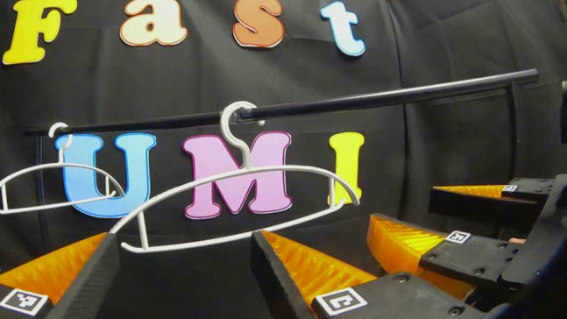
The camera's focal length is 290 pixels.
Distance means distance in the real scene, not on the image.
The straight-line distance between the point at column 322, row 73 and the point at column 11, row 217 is 119.9 centimeters.
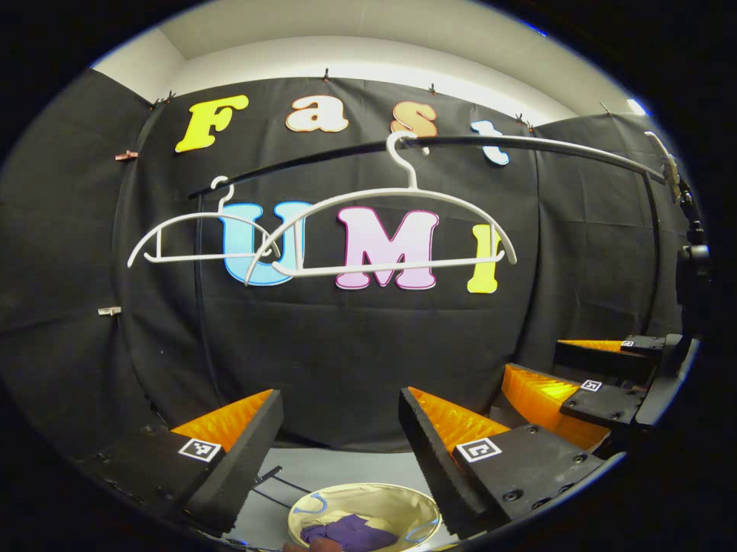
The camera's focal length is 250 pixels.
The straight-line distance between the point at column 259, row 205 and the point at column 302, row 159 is 41.0 centimeters.
